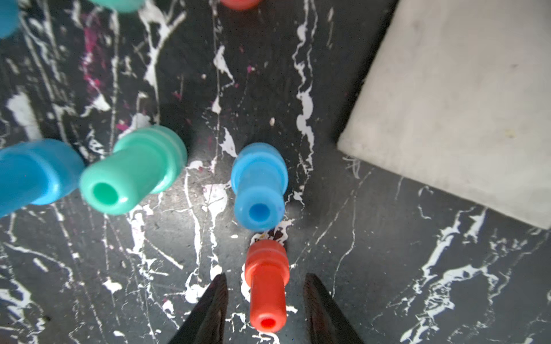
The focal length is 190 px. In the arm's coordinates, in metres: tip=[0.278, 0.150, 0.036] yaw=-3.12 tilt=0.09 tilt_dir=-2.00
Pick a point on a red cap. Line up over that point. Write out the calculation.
Red cap: pixel (267, 264)
Spot straight below the gripper: (268, 284)
Error right in the image ≈ -0.001 m
Error up in the image ≈ 0.000 m
Image right, in the arm's axes = (cos(yaw), sin(yaw)) = (cos(-3.12), sin(-3.12)) = (-1.000, -0.022)
Image up, in the arm's axes = (-sin(yaw), cos(yaw)) = (0.022, -1.000)
Move = error right * image right + error up * image up = -0.001 * (-1.000, -0.022) + 0.000 * (0.022, -1.000) = (0.001, 0.000) m
New position = tip + move = (0.278, 0.150) + (0.001, 0.000) = (0.279, 0.150) m
Length of the move = sqrt(0.001^2 + 0.000^2) = 0.001 m
Lined up before moving (within 0.02 m)? 0.001 < 0.02, so yes
